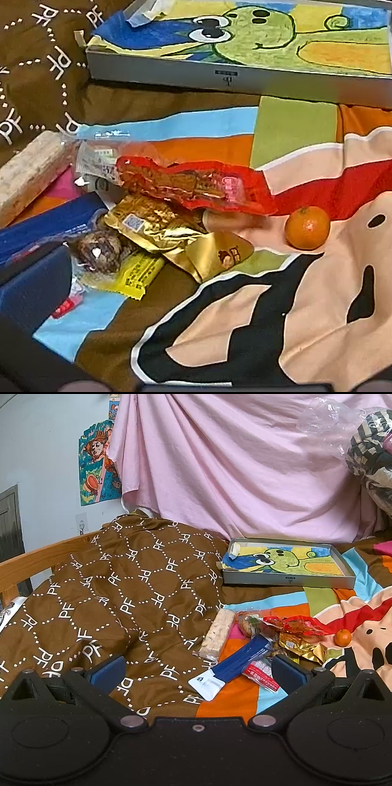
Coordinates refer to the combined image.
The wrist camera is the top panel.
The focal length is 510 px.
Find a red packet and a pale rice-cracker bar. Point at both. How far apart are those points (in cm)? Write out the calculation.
Red packet: at (193, 183), depth ≈ 42.2 cm
Pale rice-cracker bar: at (22, 187), depth ≈ 41.0 cm
Gap across the image ≈ 14.9 cm
Depth gap = 42.2 - 41.0 = 1.2 cm
Distance = sqrt(gap across the image^2 + depth gap^2) = sqrt(14.9^2 + 1.2^2) = 14.9 cm
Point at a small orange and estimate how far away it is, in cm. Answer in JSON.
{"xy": [307, 226], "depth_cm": 39.1}
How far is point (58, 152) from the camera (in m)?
0.454
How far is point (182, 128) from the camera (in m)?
0.513
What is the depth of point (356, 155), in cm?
45.8
